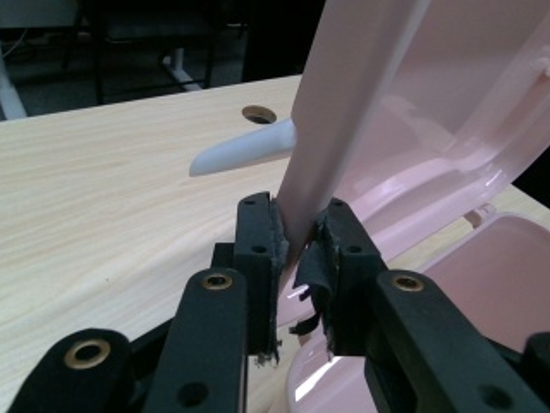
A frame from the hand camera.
[request] The point at column 155, row 269 is how far from the camera, in millimeters?
[reply] ~305 mm
[request] I'd like the distance from the camera to the point at column 492, row 238. Report lengths in millimeters.
[reply] ~252 mm
[request] What's the range from the camera to the point at column 244, row 121, in millimeters?
[reply] ~503 mm
[request] is the point at column 83, row 178 nearer to camera compared to the point at column 378, row 55
(yes/no)
[reply] No
